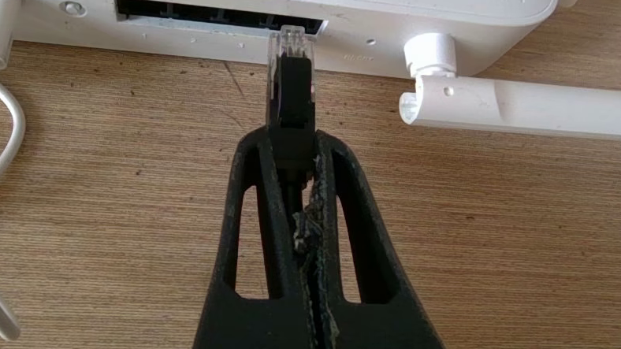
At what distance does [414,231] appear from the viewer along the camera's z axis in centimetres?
17.1

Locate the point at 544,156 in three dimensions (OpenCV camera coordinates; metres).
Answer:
(0.082, -0.007, 0.193)

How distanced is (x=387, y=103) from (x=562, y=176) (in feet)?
0.220

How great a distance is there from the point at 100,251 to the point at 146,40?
6.6 cm

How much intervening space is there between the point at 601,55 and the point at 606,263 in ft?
0.275

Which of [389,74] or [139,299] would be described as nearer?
[139,299]

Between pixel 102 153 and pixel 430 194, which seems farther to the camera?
pixel 430 194

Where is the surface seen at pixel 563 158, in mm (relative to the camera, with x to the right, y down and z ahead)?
(89, -6, 194)

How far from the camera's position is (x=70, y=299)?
13.3cm

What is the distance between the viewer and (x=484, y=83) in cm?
15.9

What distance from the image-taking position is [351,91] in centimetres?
18.0

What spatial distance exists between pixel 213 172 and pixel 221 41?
4.1 centimetres

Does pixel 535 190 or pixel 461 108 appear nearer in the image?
pixel 461 108

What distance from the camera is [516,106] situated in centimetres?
16.0

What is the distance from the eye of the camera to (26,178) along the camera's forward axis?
0.140 m

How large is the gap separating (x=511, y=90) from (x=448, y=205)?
4.1 cm

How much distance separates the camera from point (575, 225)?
18.6cm

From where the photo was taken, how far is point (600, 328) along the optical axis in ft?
0.575

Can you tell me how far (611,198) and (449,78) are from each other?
0.273 ft

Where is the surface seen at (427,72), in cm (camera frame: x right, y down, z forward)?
(3.4, -3.1, 15.9)

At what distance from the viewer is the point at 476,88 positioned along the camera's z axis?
0.157 metres
